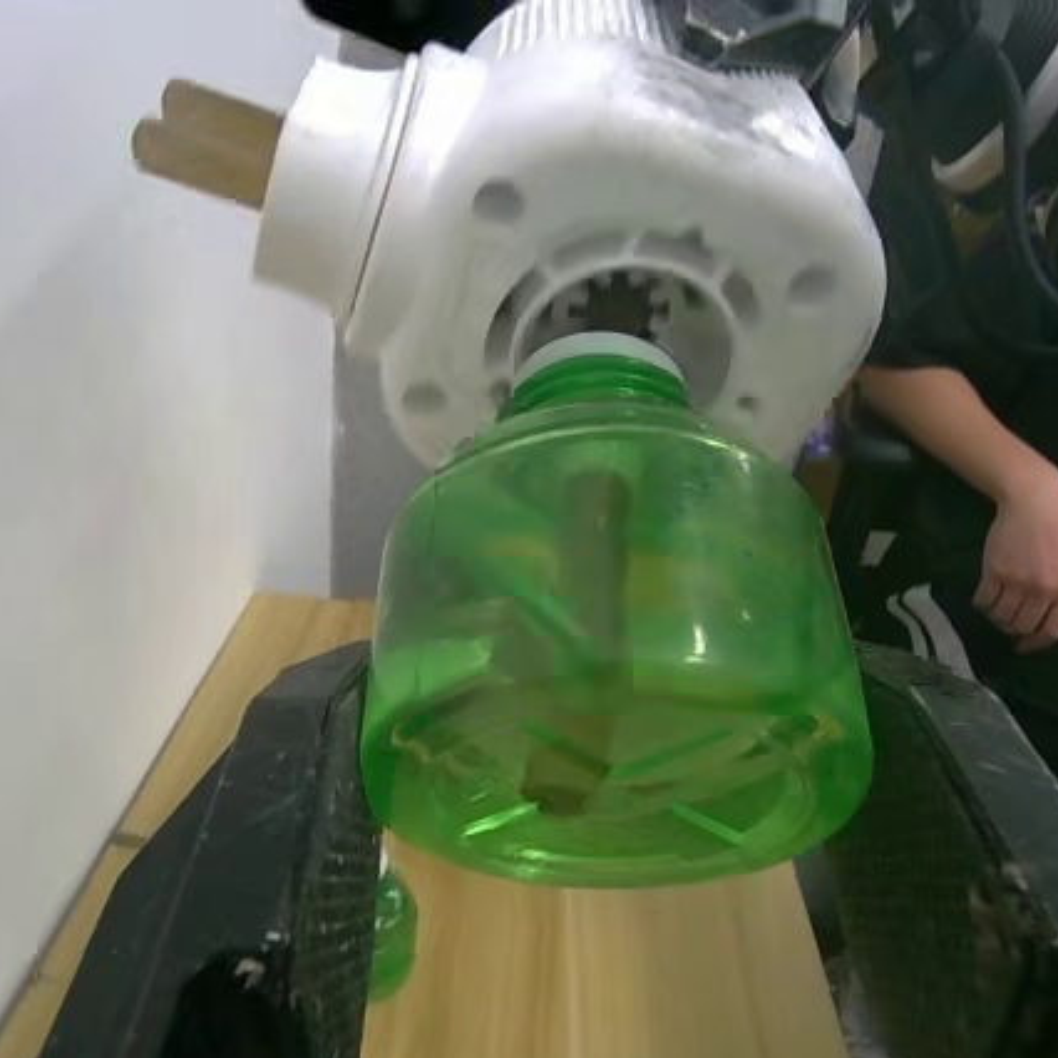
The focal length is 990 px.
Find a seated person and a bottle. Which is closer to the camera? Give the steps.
Seated person: at (1036, 500), depth ≈ 87.6 cm
Bottle: at (614, 646), depth ≈ 7.2 cm
Compare the depths: 7.2 < 87.6
Closer to the camera: bottle
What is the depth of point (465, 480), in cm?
8.7
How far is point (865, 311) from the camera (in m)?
0.115
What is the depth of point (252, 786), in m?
0.070
